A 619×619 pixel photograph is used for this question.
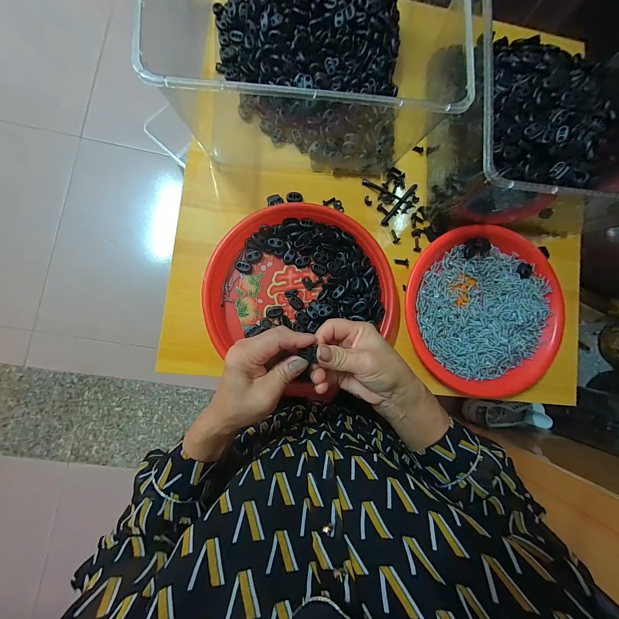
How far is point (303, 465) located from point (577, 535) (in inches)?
25.27

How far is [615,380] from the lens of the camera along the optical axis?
871mm

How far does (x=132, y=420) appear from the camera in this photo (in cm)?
80.7

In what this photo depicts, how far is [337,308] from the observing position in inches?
13.82

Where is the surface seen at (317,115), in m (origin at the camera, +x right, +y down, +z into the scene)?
(0.010, -0.264, 0.368)

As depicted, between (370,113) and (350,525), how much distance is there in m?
0.47

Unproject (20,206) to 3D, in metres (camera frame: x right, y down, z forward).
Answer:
(-1.023, -0.364, 0.956)

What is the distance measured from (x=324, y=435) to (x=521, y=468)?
603 millimetres

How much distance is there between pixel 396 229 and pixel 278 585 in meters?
0.39

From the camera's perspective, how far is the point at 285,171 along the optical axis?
1.223ft

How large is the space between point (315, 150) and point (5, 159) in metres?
1.19

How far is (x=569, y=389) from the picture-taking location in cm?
41.4

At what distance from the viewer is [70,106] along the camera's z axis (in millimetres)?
1042

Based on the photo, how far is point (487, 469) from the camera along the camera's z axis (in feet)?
0.94

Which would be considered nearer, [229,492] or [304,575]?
[304,575]

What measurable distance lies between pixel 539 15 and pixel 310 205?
750 mm

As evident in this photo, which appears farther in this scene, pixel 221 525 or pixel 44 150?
pixel 44 150

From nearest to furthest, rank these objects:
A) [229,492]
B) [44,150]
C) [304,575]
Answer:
1. [304,575]
2. [229,492]
3. [44,150]

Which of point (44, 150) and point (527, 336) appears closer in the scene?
point (527, 336)

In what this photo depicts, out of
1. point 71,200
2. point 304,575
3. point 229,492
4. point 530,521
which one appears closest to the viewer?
point 304,575

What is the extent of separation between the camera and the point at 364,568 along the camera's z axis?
0.19 metres

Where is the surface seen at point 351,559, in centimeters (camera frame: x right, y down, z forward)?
(3.0, 17.8, 19.2)

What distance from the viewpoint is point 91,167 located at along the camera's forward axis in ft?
2.88
